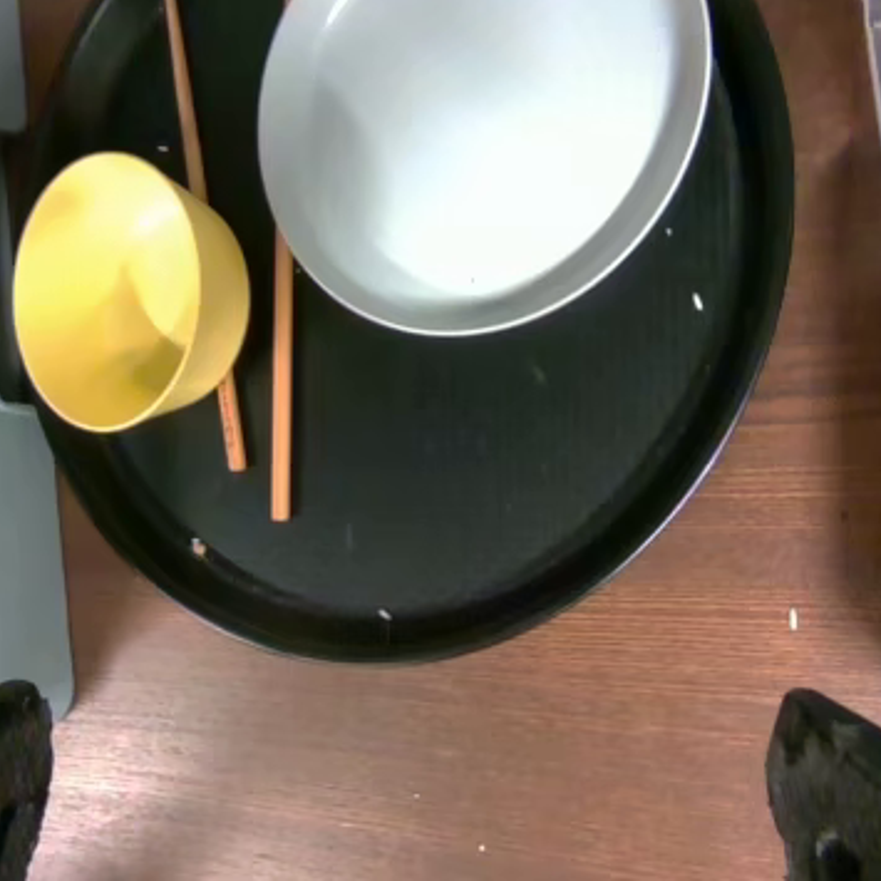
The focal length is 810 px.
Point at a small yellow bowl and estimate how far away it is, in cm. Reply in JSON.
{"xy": [132, 289], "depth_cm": 40.1}
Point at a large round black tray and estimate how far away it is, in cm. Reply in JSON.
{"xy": [507, 450], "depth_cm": 33.1}
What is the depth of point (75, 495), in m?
0.402
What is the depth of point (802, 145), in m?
0.290
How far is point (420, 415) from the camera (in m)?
0.347
